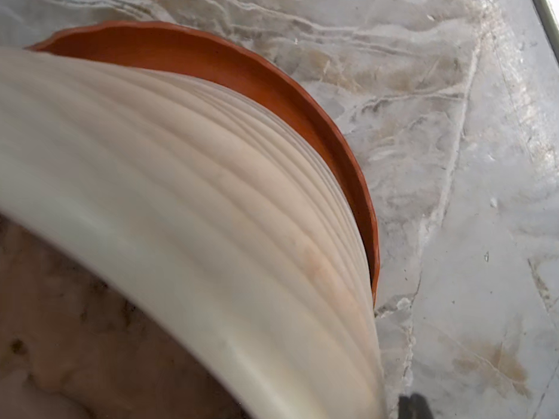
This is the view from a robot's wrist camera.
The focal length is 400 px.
[request] What depth would a depth sensor at the camera report for the spot at pixel [390, 110] in centimetres? Reply in plain English.
[reply] Relative to the camera, the spot at pixel [390, 110] sits at a depth of 20.5 cm.
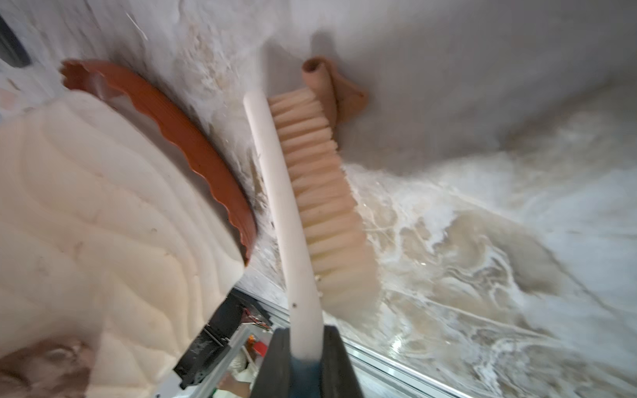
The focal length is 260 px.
[request] What depth would a depth sensor at the camera report for the spot at pixel [576, 381] in centimetres? Reply in plain English.
[reply] Relative to the camera, the spot at pixel [576, 381] sits at a depth of 12.7 cm.
